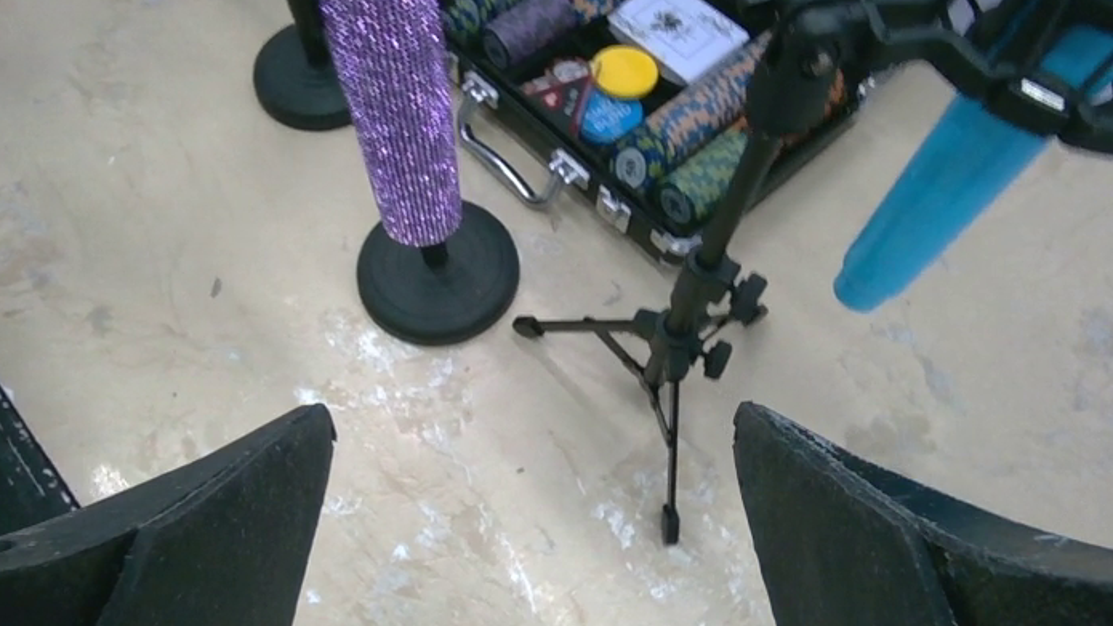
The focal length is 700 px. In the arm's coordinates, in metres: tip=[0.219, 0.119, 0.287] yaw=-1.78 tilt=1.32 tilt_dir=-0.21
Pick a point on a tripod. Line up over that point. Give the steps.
Tripod: at (799, 64)
Where the gripper would land: (534, 621)
Gap right in the image ≈ 0.074 m
Gap up in the image ≈ 0.105 m
Image right, in the arm's axes = (cos(yaw), sin(yaw)) = (cos(-1.78), sin(-1.78)) = (-0.208, -0.978)
Image up, in the arm's axes = (-sin(yaw), cos(yaw)) = (0.978, -0.208)
Move = gap right × image right + gap up × image up = 0.074 × (-0.208, -0.978) + 0.105 × (0.978, -0.208) = (0.087, -0.094) m
Target = tip + move = (0.219, 0.119) + (0.087, -0.094) = (0.306, 0.025) m
Length of the move = √(0.087² + (-0.094)²) = 0.128 m
Lined up before moving (within 0.02 m)? 0.128 ≥ 0.02, so no
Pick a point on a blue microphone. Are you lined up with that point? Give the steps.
Blue microphone: at (974, 156)
Where the gripper would land: (534, 621)
Gap right in the image ≈ 0.151 m
Gap up in the image ≈ 0.117 m
Image right, in the arm's axes = (cos(yaw), sin(yaw)) = (cos(-1.78), sin(-1.78)) = (-0.208, -0.978)
Image up, in the arm's axes = (-sin(yaw), cos(yaw)) = (0.978, -0.208)
Move = gap right × image right + gap up × image up = 0.151 × (-0.208, -0.978) + 0.117 × (0.978, -0.208) = (0.083, -0.172) m
Target = tip + move = (0.219, 0.119) + (0.083, -0.172) = (0.302, -0.053) m
Length of the move = √(0.083² + (-0.172)²) = 0.191 m
Lined up (within 0.02 m)? 0.191 ≥ 0.02, so no
